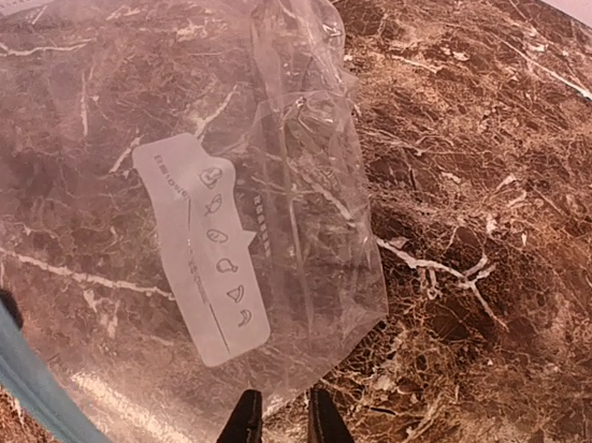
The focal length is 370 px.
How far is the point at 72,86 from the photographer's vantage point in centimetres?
31.0

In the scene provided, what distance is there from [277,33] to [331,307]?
0.805 feet

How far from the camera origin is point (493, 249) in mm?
243

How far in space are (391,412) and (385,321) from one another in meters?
0.06

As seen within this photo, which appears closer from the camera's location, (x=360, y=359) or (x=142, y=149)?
(x=360, y=359)

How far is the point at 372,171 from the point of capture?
0.871 ft

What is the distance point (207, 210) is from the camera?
0.855 ft

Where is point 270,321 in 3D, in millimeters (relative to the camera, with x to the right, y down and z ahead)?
(-17, 66, 236)

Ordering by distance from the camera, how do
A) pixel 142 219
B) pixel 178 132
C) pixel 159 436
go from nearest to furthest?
pixel 159 436, pixel 142 219, pixel 178 132

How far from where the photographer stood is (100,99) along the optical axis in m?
0.30

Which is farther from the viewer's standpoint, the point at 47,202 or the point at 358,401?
the point at 47,202

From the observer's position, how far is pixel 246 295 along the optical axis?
0.792 feet

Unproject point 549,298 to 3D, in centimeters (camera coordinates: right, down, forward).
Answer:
(19.1, 5.8, 22.9)

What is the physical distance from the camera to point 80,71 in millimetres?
316

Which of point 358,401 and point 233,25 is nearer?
point 358,401

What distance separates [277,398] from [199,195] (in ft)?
0.50

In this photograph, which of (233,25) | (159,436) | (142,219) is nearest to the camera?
(159,436)

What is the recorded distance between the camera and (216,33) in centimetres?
31.6

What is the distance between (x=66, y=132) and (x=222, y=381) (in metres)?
0.26

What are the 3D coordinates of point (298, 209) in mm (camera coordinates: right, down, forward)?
(1, -8, 258)

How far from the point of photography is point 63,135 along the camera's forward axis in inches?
11.48

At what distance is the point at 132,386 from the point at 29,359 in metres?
0.17

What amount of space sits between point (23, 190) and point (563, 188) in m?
0.48
